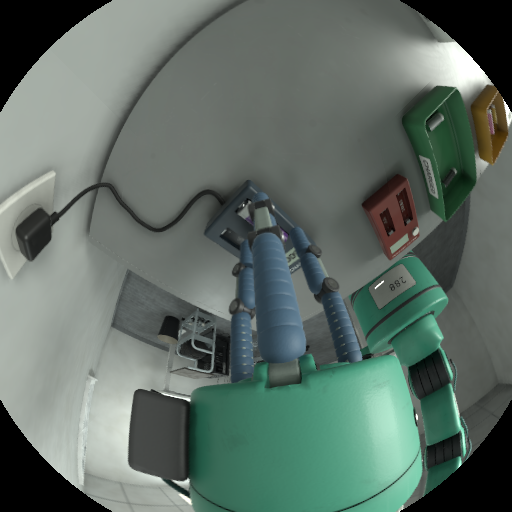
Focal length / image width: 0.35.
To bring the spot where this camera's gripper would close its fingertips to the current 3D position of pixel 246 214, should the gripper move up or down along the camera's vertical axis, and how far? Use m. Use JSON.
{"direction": "up", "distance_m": 0.020}

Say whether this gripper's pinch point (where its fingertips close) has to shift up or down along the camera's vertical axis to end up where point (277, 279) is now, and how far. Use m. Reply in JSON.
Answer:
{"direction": "down", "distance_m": 0.031}

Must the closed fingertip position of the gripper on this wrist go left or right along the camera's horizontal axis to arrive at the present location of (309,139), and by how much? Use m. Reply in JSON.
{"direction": "right", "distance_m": 0.046}

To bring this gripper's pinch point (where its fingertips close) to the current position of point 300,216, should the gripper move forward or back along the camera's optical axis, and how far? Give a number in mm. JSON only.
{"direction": "forward", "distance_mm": 51}

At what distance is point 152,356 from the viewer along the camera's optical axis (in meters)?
2.30

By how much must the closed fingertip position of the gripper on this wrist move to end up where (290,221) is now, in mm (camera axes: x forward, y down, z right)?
(27, -18, 27)

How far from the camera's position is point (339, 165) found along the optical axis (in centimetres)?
18.0

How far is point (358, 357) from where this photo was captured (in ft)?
0.26

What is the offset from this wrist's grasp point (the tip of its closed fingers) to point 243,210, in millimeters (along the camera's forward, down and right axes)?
(0, -23, -26)

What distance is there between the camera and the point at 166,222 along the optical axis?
0.22 metres

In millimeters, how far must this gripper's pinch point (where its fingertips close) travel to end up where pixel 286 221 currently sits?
35

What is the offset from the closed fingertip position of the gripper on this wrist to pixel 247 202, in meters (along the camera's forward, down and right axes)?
(0.001, -0.032, -0.022)

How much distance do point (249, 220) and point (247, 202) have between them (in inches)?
0.76

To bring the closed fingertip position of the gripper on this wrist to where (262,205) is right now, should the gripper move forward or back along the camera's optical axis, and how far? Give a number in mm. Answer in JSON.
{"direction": "back", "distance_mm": 52}

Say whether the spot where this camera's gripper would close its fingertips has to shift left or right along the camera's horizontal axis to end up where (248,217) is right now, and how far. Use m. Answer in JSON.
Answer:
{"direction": "left", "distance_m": 0.021}

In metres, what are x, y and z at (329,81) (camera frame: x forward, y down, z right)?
(0.112, -0.189, 0.080)

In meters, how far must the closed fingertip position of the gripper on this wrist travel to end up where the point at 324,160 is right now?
0.11

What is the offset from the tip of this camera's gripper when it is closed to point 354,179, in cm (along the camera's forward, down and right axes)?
(1.6, -7.7, 11.5)

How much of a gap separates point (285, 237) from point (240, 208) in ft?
0.20
